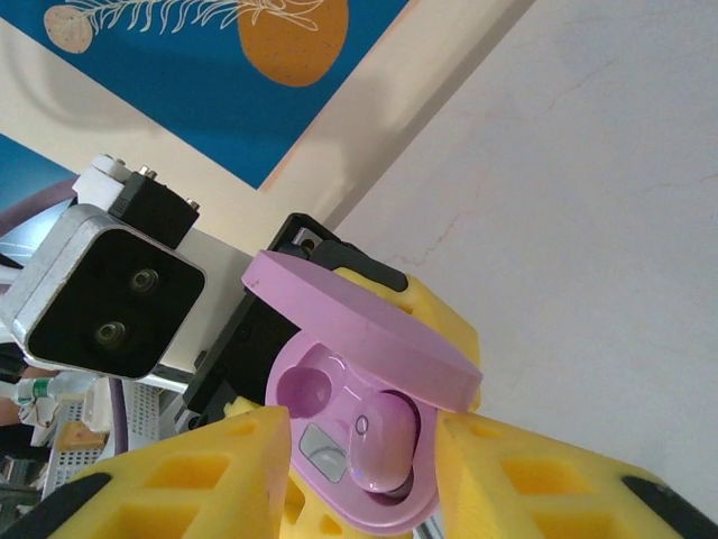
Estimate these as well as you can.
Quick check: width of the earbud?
0.016 m
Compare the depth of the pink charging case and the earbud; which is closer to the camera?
the pink charging case
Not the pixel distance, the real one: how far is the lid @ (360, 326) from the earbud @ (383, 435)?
0.036 m
